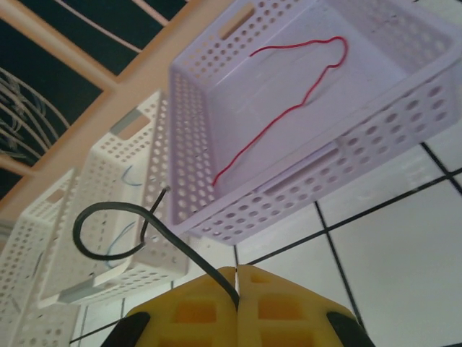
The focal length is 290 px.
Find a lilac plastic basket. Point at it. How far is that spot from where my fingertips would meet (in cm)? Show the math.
Where the fingertips would meet: at (237, 281), depth ≈ 9.3 cm
Lilac plastic basket: at (388, 99), depth ≈ 17.9 cm
Ahead = object depth − fingertip depth = 17.9 − 9.3 = 8.6 cm
Right of the fingertips ≈ 9.8 cm
Down from the fingertips ≈ -8.3 cm
Total distance = √(ahead² + right² + down²) = √(8.6² + 9.8² + (-8.3)²) = 15.5 cm
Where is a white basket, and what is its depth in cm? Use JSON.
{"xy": [164, 262], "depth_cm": 31.1}
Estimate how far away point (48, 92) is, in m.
0.56
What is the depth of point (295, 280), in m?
0.25
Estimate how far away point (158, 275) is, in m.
0.32
